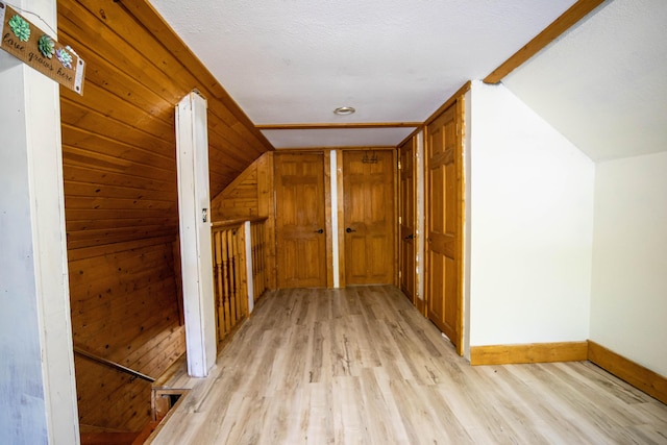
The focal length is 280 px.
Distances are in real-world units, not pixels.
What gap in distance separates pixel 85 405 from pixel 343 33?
366 centimetres

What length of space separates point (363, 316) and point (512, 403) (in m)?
1.58

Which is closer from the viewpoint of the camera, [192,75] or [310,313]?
[192,75]

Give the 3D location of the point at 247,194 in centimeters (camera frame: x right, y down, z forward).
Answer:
(-125, -41, 412)

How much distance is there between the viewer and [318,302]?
354 cm

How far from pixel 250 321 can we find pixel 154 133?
197 centimetres

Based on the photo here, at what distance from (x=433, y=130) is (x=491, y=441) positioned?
7.83ft

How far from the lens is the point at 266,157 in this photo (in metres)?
4.06

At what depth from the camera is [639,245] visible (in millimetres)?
1792

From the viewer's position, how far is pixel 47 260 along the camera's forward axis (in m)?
0.85

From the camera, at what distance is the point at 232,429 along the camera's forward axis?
151 cm

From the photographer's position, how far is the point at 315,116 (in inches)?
105

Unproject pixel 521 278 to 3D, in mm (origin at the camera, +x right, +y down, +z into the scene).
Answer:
(1377, 412, 2066)

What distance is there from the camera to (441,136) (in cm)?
256

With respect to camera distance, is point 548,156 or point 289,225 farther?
point 289,225

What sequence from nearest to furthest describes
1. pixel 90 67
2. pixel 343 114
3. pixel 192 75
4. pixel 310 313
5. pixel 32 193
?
pixel 32 193
pixel 90 67
pixel 192 75
pixel 343 114
pixel 310 313

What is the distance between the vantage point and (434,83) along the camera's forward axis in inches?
80.4

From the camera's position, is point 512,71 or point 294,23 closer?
point 294,23

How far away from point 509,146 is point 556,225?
0.68m

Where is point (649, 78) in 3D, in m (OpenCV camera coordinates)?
(1.56, -0.71, 1.39)

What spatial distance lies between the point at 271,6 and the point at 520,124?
5.94 feet

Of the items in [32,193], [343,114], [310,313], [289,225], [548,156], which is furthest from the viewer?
[289,225]

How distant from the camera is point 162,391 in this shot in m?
1.84
